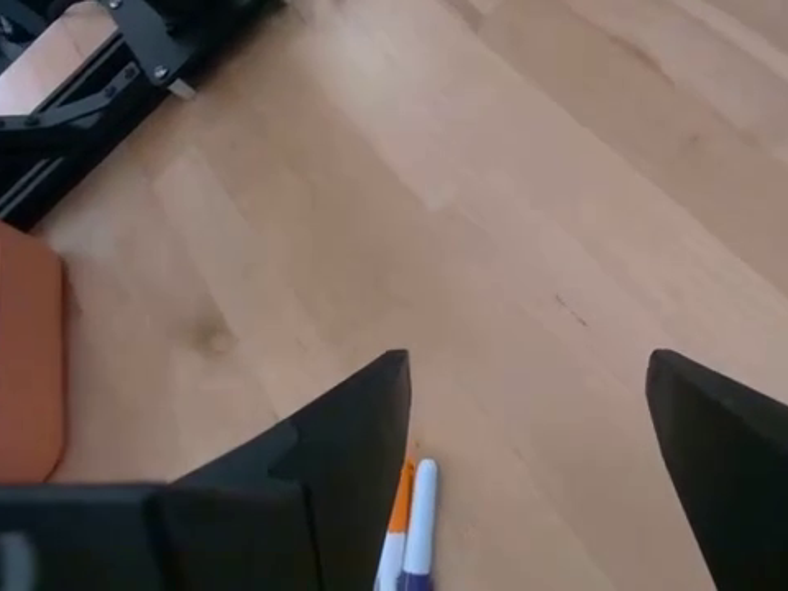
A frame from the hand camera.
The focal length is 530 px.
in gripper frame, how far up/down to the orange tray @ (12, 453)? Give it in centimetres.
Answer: 13.9 centimetres down
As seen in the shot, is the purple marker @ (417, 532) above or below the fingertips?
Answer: below
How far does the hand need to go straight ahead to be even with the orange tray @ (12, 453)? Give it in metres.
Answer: 0.158 metres
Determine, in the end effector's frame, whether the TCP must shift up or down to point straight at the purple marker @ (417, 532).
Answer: down
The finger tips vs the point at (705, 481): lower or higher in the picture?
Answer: higher
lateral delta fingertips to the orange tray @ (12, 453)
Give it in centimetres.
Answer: 28.0 centimetres to the left
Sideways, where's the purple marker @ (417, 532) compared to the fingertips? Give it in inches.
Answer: 1.5 inches to the left
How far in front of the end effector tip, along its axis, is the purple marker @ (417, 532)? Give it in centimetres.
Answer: 9.9 centimetres
